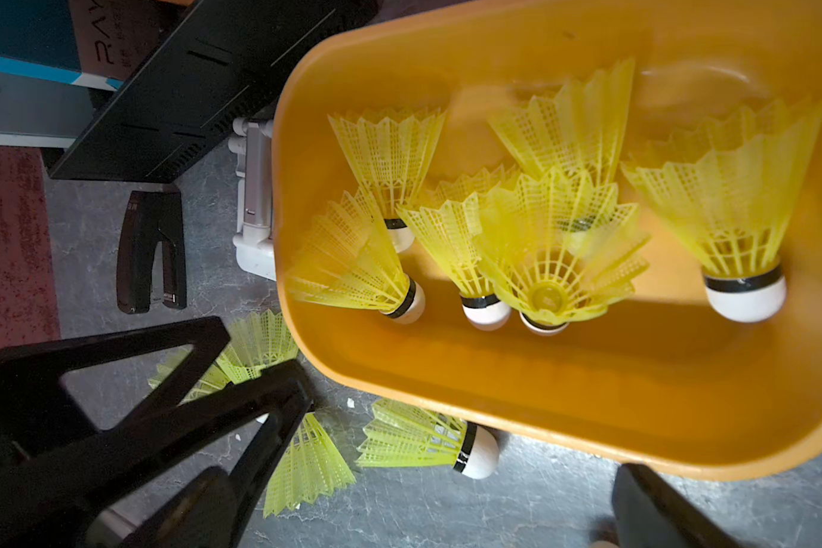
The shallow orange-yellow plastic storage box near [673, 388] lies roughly 14.5 cm from the fingertips.
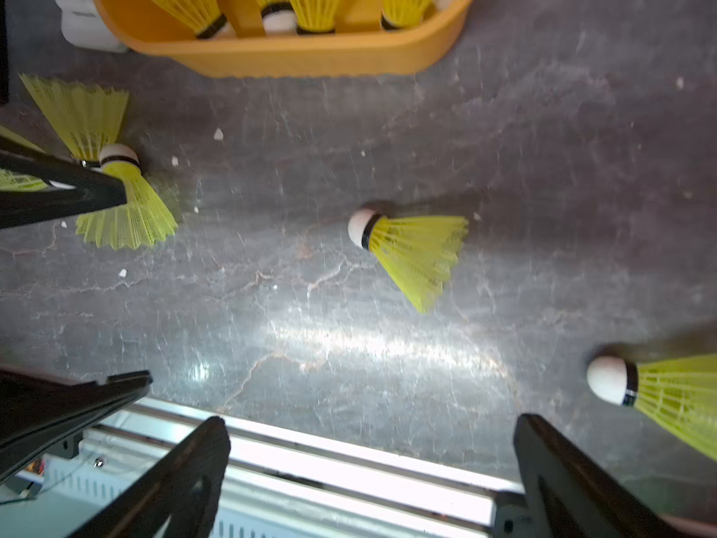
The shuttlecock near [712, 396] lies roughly 20.0 cm from the fingertips.
